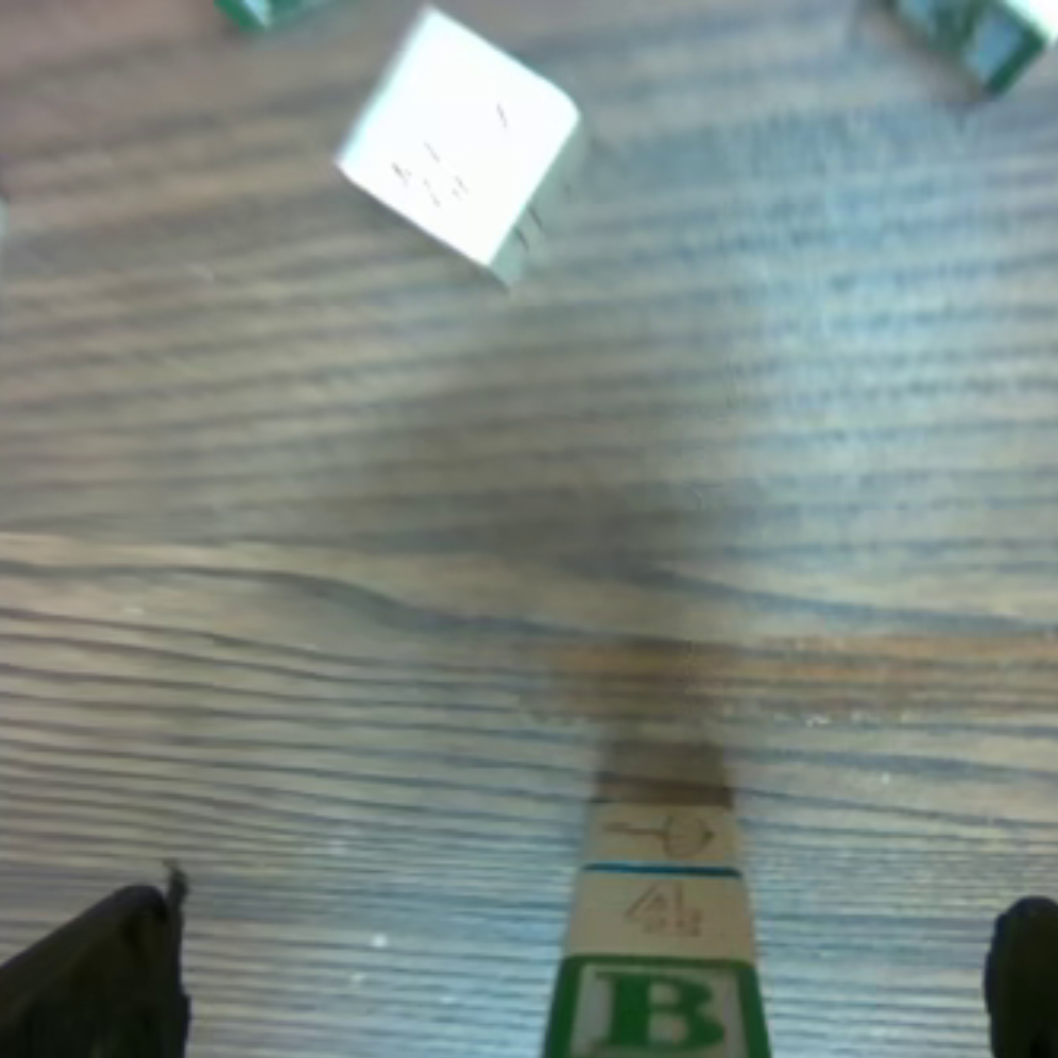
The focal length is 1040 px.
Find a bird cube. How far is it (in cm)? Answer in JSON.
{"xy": [463, 148], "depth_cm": 17.2}
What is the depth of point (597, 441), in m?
0.21
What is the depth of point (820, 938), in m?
0.22
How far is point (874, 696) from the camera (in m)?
0.21
